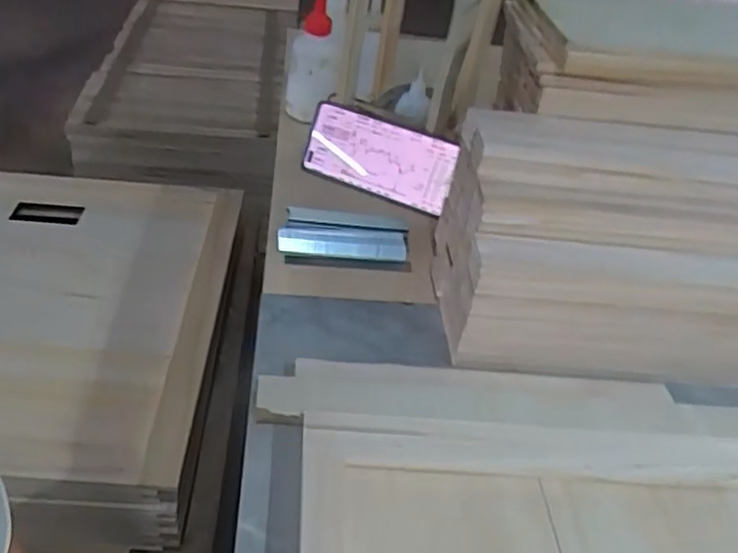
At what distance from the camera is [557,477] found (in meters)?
0.428

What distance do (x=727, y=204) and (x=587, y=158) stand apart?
0.346 ft

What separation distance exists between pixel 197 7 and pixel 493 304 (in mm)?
1488

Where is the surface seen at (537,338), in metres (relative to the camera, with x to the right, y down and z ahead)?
(0.122, 0.045, 0.490)

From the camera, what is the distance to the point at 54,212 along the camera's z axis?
810 millimetres

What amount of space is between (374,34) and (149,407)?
0.487 meters

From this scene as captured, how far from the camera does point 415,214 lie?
2.136 feet

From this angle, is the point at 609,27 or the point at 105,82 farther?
the point at 105,82

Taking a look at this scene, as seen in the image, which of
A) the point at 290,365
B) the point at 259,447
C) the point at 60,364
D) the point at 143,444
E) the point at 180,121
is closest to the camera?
the point at 259,447

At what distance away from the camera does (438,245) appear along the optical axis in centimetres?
59.0

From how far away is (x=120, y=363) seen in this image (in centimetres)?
64.8

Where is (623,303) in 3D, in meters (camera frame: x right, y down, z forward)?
(0.180, 0.019, 0.481)

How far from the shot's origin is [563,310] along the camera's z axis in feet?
1.575

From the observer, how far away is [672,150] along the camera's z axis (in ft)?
1.699

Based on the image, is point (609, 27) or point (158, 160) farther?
point (158, 160)

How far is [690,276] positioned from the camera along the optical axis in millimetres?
479

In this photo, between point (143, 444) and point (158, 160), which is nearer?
point (143, 444)

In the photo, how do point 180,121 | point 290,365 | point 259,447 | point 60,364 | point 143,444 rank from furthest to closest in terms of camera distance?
point 180,121, point 60,364, point 143,444, point 290,365, point 259,447

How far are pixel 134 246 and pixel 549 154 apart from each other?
0.516 m

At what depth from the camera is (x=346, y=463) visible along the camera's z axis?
40.9cm

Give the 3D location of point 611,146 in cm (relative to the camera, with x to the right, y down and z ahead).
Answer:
(18.3, -10.0, 50.7)

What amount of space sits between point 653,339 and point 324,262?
10.57 inches

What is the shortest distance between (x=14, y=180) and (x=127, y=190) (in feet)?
0.491
